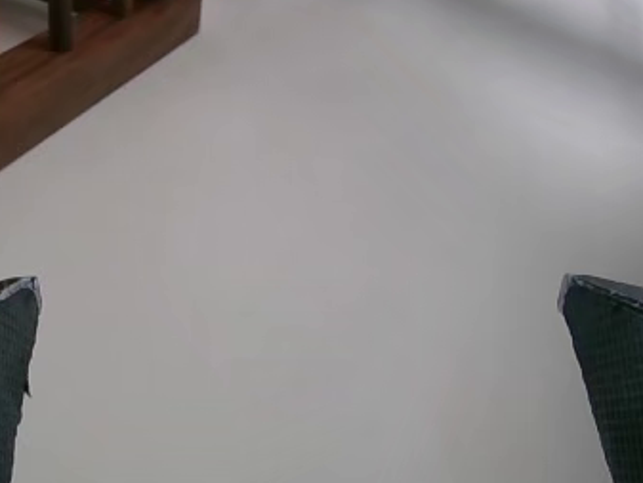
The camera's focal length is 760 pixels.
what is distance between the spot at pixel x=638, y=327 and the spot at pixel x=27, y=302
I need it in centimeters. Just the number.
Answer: 7.4
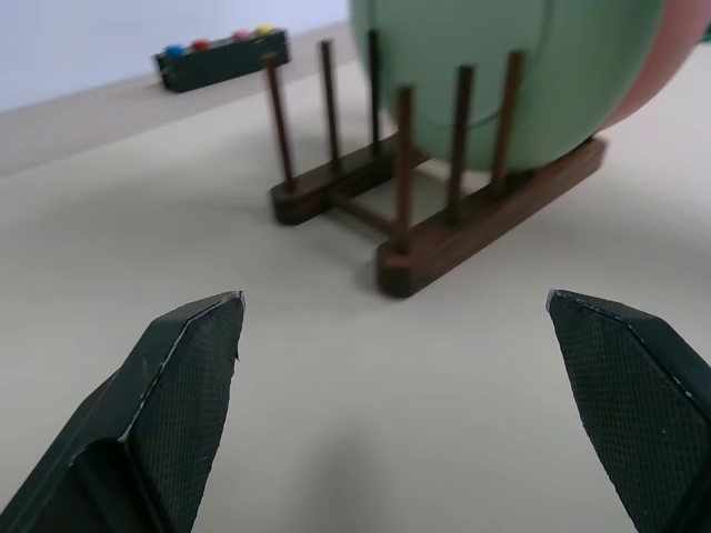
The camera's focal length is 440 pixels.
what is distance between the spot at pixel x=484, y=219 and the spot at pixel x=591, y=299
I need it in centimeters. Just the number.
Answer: 16.3
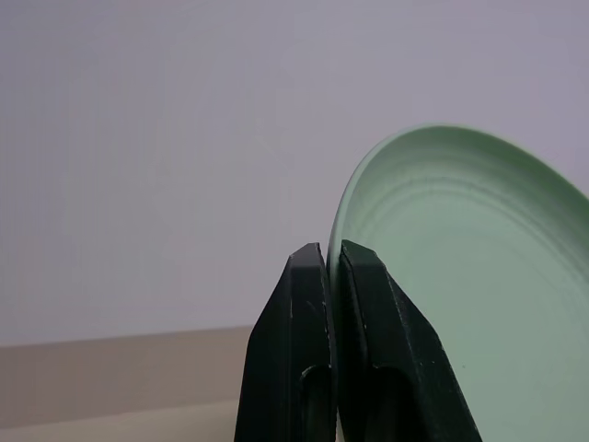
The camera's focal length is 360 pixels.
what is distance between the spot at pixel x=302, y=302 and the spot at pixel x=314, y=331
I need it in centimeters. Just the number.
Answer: 0.7
